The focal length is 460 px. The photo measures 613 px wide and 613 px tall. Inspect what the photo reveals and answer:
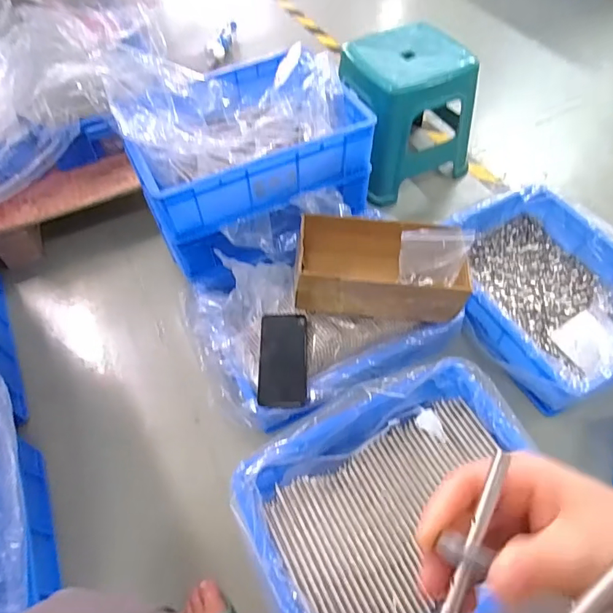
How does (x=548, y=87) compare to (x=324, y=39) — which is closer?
(x=548, y=87)

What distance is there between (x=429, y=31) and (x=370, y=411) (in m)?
0.861

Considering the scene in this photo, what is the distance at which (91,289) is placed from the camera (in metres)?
1.023

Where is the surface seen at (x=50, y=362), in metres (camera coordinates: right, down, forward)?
(-0.500, 0.110, 0.908)

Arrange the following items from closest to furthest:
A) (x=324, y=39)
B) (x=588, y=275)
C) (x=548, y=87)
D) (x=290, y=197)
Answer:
(x=290, y=197), (x=588, y=275), (x=548, y=87), (x=324, y=39)

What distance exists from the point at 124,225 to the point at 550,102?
1227mm

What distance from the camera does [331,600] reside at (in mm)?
623

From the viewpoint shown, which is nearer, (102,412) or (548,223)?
(102,412)

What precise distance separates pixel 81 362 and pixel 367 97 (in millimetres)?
811

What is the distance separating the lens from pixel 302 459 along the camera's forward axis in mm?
718

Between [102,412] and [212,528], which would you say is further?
[102,412]

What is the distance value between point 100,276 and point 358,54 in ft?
2.493

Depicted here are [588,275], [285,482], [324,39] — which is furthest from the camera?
[324,39]

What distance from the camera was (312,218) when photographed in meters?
0.806

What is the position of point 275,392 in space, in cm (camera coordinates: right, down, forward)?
(-4.9, 13.6, 73.8)

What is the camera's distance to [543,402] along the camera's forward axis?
808mm

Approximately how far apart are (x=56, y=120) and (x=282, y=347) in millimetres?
702

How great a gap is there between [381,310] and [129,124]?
53.2cm

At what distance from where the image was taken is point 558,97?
4.321ft

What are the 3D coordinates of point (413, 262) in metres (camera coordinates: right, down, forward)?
(0.170, -0.070, 0.743)

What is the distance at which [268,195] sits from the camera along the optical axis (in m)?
0.819

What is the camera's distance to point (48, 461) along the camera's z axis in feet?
2.732

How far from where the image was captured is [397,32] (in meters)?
1.061
